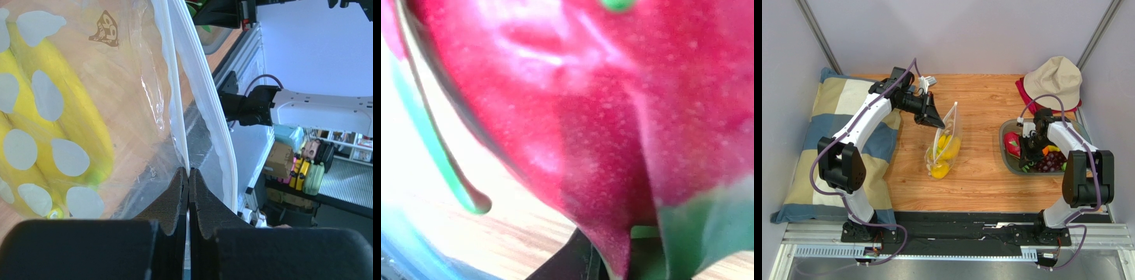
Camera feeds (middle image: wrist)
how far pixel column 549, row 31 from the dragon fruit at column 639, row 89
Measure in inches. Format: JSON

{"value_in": 0.7}

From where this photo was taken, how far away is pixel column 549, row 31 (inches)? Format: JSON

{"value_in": 2.6}

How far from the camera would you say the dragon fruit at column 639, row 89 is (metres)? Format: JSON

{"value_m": 0.065}

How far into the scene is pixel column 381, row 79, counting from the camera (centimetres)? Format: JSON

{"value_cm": 21.8}

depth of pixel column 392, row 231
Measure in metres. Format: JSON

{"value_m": 0.314}

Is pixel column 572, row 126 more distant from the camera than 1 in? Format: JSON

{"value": true}

